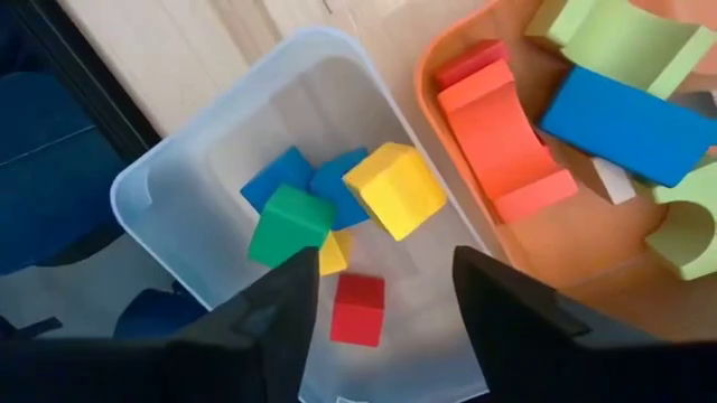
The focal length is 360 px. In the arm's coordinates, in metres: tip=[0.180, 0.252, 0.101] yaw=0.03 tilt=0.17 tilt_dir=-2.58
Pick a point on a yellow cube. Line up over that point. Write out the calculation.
Yellow cube: at (394, 191)
Spot straight below the gripper: (400, 200)
Error right in the image ≈ -0.003 m
Error up in the image ≈ 0.004 m
Image right, in the arm's axes = (cos(yaw), sin(yaw)) = (cos(0.03), sin(0.03)) = (1.000, 0.030)
Image up, in the arm's axes = (-sin(yaw), cos(yaw)) = (-0.030, 1.000)
Move = error right · image right + error up · image up = -0.003 · (1.000, 0.030) + 0.004 · (-0.030, 1.000) = (-0.003, 0.004) m
Target = tip + move = (0.180, 0.252) + (-0.003, 0.004) = (0.177, 0.256) m
Distance to move = √((-0.003)² + 0.004²) = 0.005 m
Lined up already (within 0.02 m)? 0.005 < 0.02, so yes
